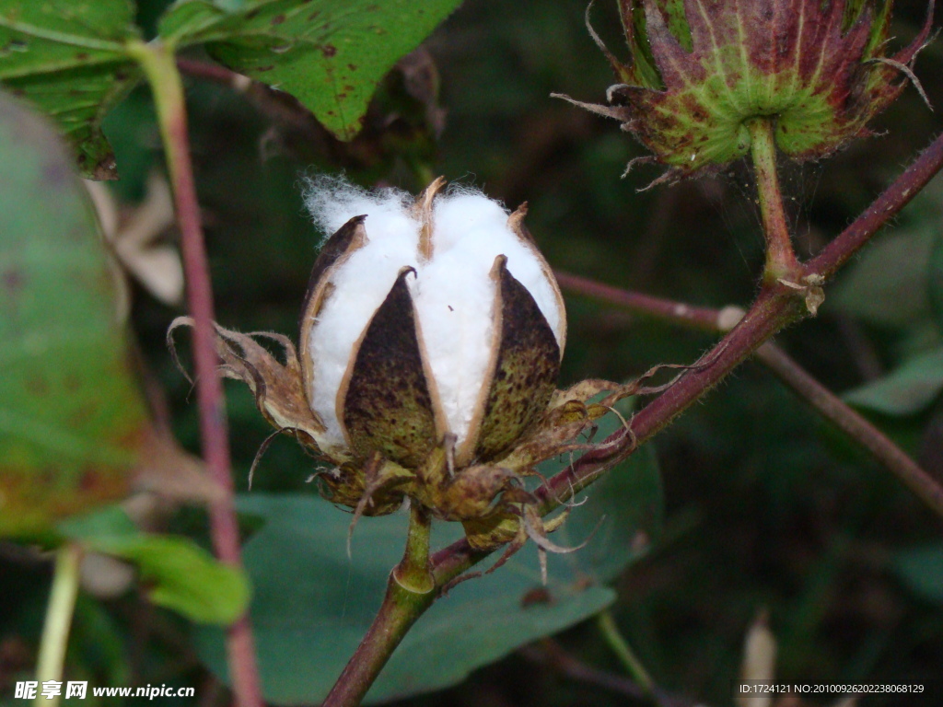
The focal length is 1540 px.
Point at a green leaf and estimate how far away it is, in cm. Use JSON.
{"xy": [166, 566], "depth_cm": 16.4}
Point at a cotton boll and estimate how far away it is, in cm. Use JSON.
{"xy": [431, 290], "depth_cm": 21.1}
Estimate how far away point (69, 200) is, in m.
0.162
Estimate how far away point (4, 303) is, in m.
0.161
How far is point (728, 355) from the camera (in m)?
0.220
